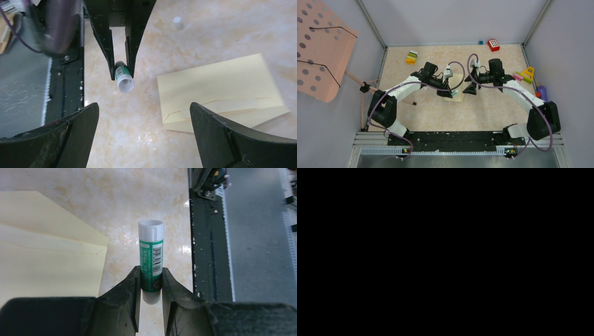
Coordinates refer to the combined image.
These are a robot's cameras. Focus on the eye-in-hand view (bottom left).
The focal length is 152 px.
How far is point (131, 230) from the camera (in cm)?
29.7
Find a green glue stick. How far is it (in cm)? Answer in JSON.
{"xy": [151, 258], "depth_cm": 11.9}
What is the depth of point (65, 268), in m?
0.23
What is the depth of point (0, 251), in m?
0.20
